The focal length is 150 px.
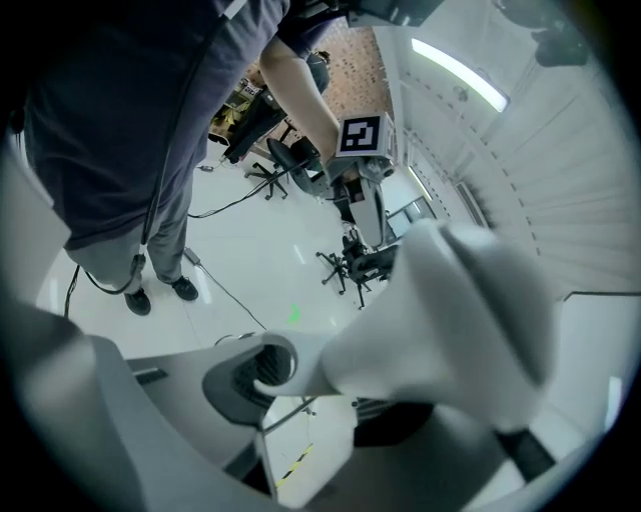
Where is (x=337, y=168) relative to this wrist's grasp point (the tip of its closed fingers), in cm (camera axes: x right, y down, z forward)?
(3.3, -17.5, 9.3)

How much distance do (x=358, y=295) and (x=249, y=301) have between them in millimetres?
1994

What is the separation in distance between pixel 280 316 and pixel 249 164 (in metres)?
1.958

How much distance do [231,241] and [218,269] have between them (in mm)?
286

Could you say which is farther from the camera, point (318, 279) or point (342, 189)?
point (318, 279)

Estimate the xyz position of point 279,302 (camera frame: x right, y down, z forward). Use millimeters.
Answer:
(-341, 434, 1269)

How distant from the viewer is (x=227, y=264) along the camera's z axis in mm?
1040

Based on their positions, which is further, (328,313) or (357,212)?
(328,313)

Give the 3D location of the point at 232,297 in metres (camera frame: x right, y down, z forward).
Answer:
(-0.604, 0.312, 0.957)

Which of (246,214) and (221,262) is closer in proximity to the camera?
(221,262)

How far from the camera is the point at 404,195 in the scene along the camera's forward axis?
3993 mm

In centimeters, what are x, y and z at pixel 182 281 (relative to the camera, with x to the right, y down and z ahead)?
(-76.4, 15.9, 67.2)

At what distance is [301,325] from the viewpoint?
133.9cm

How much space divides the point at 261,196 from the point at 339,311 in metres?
1.772

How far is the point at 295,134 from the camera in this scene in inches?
81.89

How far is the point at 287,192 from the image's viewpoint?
2.287m

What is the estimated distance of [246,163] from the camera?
1.746 metres

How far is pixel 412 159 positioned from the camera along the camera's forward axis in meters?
3.436

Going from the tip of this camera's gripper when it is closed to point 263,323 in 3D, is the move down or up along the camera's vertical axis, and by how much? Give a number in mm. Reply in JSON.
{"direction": "down", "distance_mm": 482}

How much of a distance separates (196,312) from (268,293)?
1.929 feet

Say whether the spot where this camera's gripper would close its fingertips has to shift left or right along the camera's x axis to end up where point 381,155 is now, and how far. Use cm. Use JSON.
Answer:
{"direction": "right", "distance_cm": 8.5}

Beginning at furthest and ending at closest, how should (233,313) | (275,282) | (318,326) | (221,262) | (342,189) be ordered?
(318,326)
(275,282)
(221,262)
(233,313)
(342,189)

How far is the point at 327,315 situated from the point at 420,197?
429.0 cm

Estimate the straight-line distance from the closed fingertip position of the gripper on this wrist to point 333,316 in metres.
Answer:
1.826

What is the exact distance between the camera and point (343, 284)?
2.158 metres

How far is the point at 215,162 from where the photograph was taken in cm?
131.9

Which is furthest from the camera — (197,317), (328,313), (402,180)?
(402,180)
